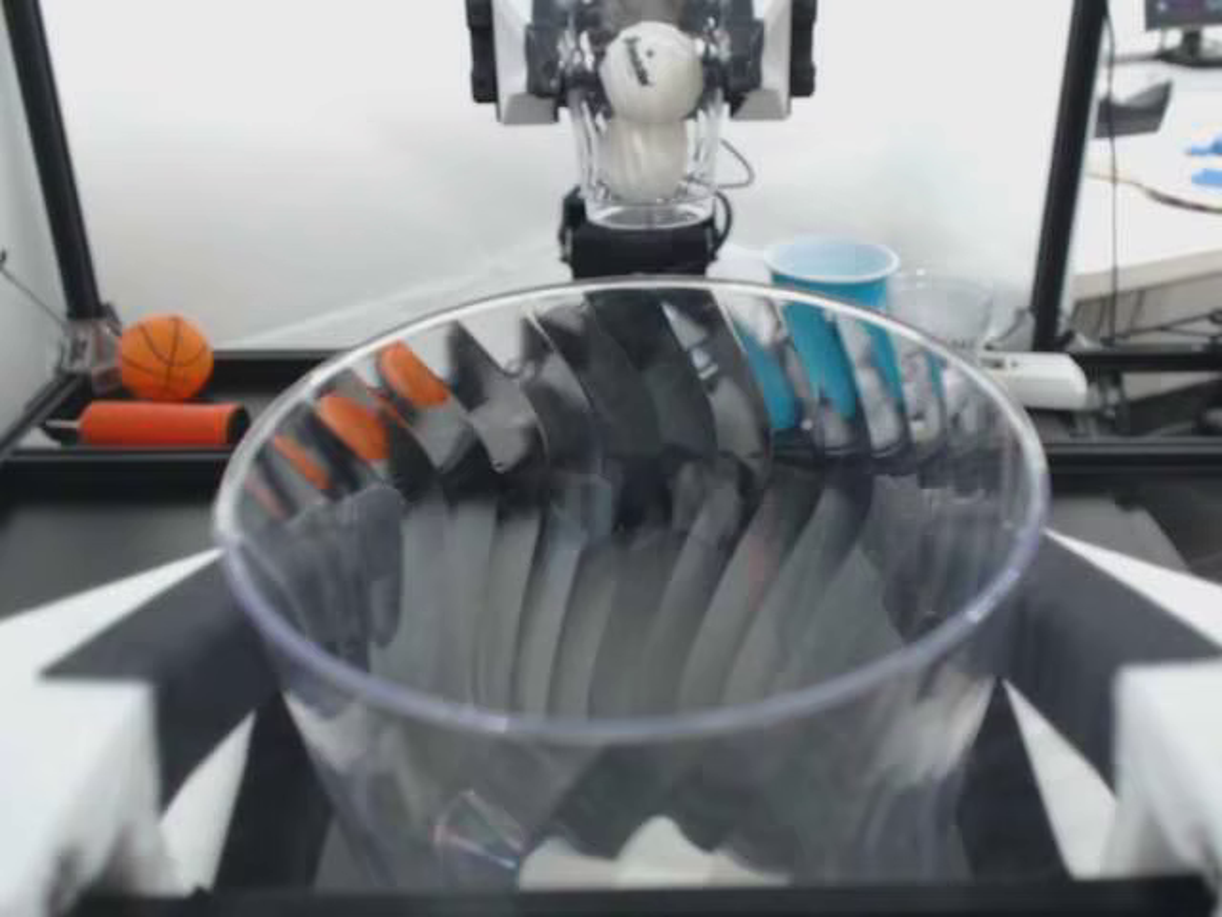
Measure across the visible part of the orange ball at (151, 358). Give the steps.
Actual span ≈ 6.6 cm
Endpoints: (117, 358), (212, 358)
Span in the image = 212 - 117 = 95 px
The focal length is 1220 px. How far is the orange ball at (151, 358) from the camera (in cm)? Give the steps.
Distance from the camera = focal length · actual span / span in the image = 1220 · 6.6 / 95 = 84.8 cm
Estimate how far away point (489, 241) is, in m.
1.074
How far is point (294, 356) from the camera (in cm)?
95.0
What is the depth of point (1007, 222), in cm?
95.4
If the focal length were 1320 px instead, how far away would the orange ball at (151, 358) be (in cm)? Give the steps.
Distance from the camera = focal length · actual span / span in the image = 1320 · 6.6 / 95 = 91.7 cm
